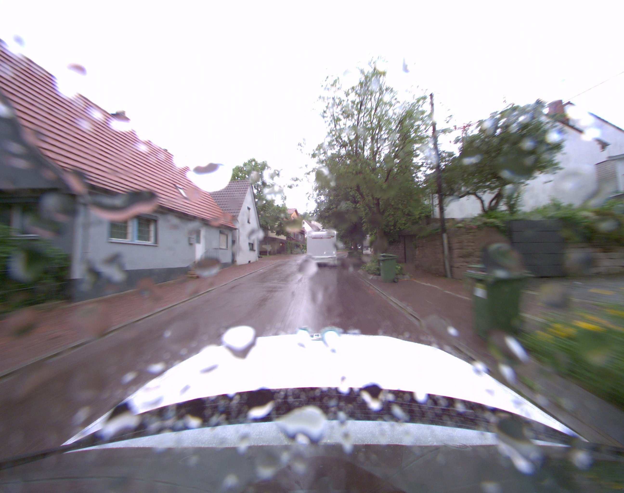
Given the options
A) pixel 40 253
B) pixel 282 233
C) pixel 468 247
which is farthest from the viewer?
pixel 282 233

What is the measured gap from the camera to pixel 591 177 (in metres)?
14.6

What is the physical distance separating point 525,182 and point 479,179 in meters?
2.56

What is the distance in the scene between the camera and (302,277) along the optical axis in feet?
37.5

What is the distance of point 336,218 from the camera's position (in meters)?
23.6

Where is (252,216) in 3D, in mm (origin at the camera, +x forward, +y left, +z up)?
(21428, 5874, 2625)

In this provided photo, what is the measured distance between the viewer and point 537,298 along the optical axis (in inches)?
240

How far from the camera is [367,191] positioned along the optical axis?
1213 centimetres

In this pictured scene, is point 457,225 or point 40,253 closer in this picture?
point 40,253

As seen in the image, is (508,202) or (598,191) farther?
(598,191)

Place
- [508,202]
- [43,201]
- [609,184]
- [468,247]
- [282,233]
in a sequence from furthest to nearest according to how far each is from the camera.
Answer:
[282,233] > [609,184] > [508,202] > [468,247] > [43,201]

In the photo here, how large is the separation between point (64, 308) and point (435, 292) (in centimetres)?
1005

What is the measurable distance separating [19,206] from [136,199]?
2736 mm

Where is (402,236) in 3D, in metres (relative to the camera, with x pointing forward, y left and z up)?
(20.91, -7.72, 0.80)

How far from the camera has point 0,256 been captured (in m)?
5.06

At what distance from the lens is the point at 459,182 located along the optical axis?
1172cm

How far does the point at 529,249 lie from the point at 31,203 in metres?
16.6

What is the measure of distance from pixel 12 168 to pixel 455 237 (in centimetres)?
1455

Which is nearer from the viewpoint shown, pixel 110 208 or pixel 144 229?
pixel 110 208

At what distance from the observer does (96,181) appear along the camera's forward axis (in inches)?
270

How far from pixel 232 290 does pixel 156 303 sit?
239 centimetres

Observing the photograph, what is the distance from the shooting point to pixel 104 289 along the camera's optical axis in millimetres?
7218

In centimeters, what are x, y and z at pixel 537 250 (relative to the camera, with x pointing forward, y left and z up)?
(911, -863, -21)
